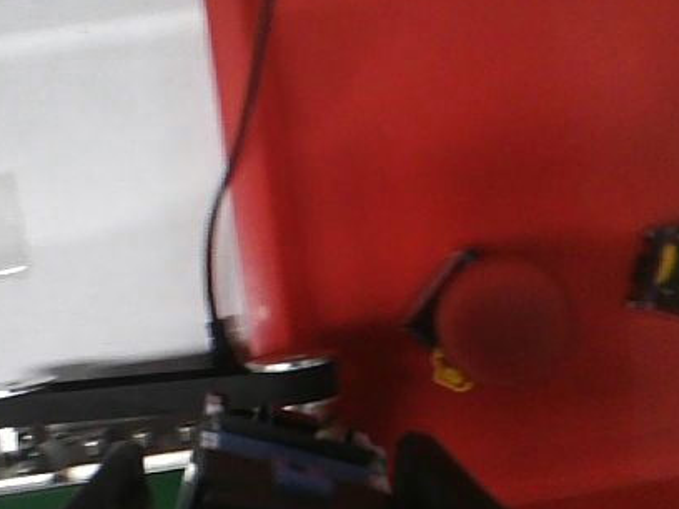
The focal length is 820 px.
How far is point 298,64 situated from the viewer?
12.06 inches

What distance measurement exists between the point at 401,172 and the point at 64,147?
12.6cm

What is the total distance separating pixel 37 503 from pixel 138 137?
0.139 metres

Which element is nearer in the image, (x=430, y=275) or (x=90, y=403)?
(x=90, y=403)

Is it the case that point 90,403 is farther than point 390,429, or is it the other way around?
point 390,429

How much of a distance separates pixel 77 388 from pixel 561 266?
0.176 meters

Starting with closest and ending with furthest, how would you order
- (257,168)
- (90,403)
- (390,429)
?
1. (90,403)
2. (257,168)
3. (390,429)

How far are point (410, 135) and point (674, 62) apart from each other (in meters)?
0.099

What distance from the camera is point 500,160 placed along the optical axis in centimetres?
30.9

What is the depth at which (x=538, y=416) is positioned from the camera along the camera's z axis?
0.305 metres

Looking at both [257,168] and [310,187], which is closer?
[257,168]

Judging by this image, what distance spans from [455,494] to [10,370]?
24.2 centimetres

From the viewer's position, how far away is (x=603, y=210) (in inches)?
12.19

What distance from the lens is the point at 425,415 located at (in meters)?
0.302

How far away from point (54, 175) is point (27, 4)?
6.5 centimetres

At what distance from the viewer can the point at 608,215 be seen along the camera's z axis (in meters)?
0.310

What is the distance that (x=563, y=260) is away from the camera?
12.13 inches

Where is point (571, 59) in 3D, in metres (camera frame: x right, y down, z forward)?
(0.084, -0.071, 0.313)

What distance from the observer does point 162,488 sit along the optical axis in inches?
8.96

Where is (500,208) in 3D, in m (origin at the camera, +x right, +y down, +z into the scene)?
(0.058, -0.017, 0.308)

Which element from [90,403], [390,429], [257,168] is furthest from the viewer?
[390,429]

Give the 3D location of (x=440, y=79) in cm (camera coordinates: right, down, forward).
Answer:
(3.7, -6.4, 30.9)

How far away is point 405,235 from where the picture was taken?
0.304 meters
